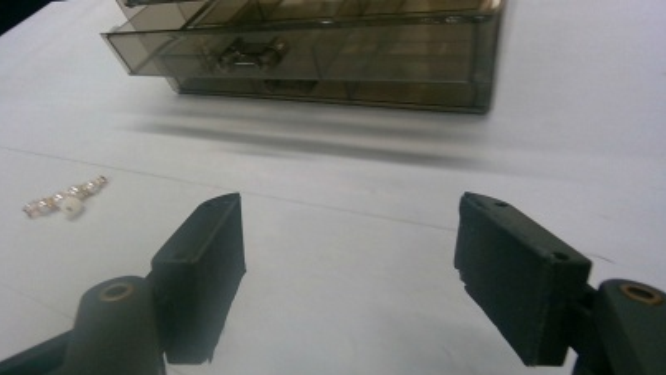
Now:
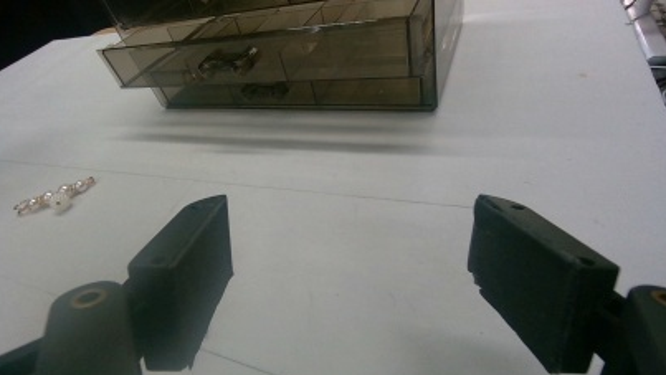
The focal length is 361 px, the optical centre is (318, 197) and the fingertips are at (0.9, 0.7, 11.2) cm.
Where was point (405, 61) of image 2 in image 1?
[463, 64]
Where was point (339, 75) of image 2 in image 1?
[381, 74]
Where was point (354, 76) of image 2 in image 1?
[398, 77]
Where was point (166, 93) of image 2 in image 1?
[178, 78]
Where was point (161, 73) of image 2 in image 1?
[173, 57]
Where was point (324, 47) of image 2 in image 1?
[365, 41]
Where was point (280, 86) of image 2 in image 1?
[309, 81]
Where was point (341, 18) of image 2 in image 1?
[384, 7]
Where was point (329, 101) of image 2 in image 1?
[364, 96]
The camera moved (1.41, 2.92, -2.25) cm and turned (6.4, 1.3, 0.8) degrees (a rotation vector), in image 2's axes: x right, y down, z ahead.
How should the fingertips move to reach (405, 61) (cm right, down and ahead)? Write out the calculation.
In image 1: (463, 64)
Lens distortion: small
Corrected for the turn = (463, 64) rotated by (-6.4, -1.3, -0.8) degrees = (447, 107)
Disparity in y = 107 - 61 = 46 px
Pixels from centre = 107 - 197 = -90 px
Depth = (focal length × move down - pixels from centre × move ahead) / disparity = (361 × 2.92 - (-90) × (-2.25)) / 46 = (1054.12 - 202.5) / 46 = 851.62 / 46 = 18.5 cm
Right of the camera = (x - centre x) × depth / focal length = (405 - 318) × 18.5 / 361 = 4.5 cm
Down from the camera = (y - centre y) × depth / focal length = (61 - 197) × 18.5 / 361 = -7.0 cm
Offset = (right, down, depth) - fingertips = (4.5, -7.0, 18.5) - (0.9, 0.7, 11.2) = (3.6, -7.7, 7.3) cm
Between the fingers? no
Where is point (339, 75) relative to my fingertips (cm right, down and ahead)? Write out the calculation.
In image 1: (381, 74)
Lens distortion: small
Corrected for the turn = (381, 74) rotated by (-6.4, -1.3, -0.8) degrees = (369, 117)
Disparity in y = 117 - 75 = 42 px
Pixels from centre = 117 - 197 = -80 px
Depth = (focal length × move down - pixels from centre × move ahead) / disparity = (361 × 2.92 - (-80) × (-2.25)) / 42 = (1054.12 - 180) / 42 = 874.12 / 42 = 20.8 cm
Right of the camera = (x - centre x) × depth / focal length = (339 - 318) × 20.8 / 361 = 1.2 cm
Down from the camera = (y - centre y) × depth / focal length = (75 - 197) × 20.8 / 361 = -7.0 cm
Offset = (right, down, depth) - fingertips = (1.2, -7.0, 20.8) - (0.9, 0.7, 11.2) = (0.3, -7.7, 9.6) cm
Between the fingers? no
